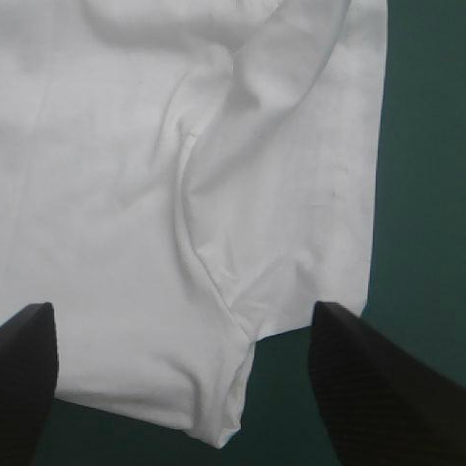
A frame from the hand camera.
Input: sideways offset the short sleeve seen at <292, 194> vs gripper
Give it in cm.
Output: 6.6 to the right
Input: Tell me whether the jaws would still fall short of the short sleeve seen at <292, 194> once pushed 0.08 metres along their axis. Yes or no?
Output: yes
